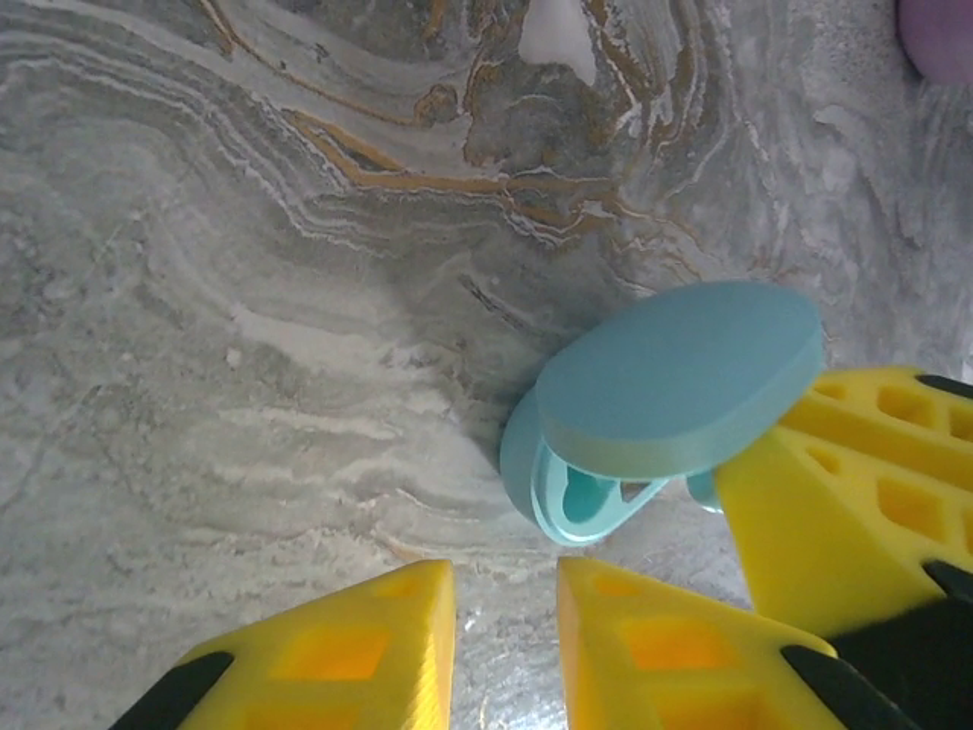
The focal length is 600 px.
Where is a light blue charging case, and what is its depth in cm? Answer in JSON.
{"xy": [654, 399], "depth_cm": 10.9}
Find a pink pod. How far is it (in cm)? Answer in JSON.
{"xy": [934, 26], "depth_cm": 19.5}
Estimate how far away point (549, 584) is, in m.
0.157
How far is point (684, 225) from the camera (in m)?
0.158
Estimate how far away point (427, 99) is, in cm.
10.6
